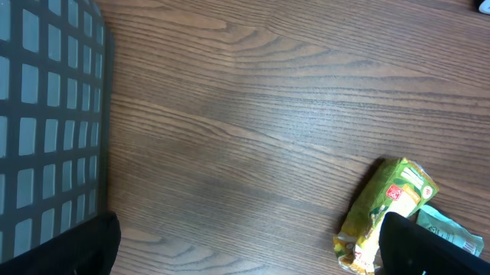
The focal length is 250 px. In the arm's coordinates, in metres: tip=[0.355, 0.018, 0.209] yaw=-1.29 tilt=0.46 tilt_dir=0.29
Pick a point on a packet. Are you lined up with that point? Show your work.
Packet: at (400, 188)
Spot straight below the gripper: (245, 165)
Error right in the picture ≈ 0.166 m
Error up in the picture ≈ -0.019 m
Picture right, in the arm's axes = (cos(yaw), sin(yaw)) = (cos(-1.29), sin(-1.29)) = (0.277, -0.961)
Picture up, in the arm's axes = (-sin(yaw), cos(yaw)) = (0.961, 0.277)
Move = error right * picture right + error up * picture up = 0.166 * (0.277, -0.961) + (-0.019) * (0.961, 0.277) = (0.028, -0.165) m
Goal = tip + move = (0.355, 0.018) + (0.028, -0.165) = (0.383, -0.147) m
Distance to move = sqrt(0.028^2 + (-0.165)^2) = 0.167 m
Lined up (within 0.02 m)? 0.167 >= 0.02, so no
